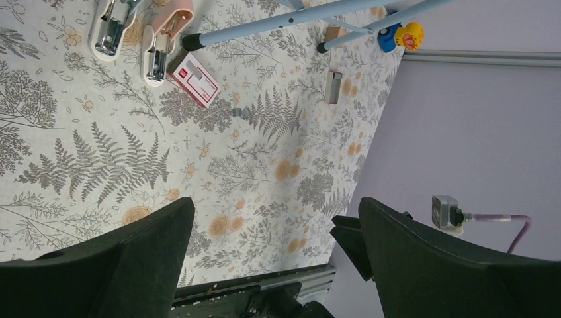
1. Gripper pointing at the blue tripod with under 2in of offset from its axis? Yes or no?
no
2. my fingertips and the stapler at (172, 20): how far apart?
10.0in
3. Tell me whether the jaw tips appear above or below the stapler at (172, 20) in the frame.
below
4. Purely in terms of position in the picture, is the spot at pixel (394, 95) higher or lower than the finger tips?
higher
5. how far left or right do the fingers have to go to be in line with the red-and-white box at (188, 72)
4.6in left
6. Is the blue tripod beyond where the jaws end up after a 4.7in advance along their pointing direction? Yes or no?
yes
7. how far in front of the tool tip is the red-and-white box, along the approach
9.3in
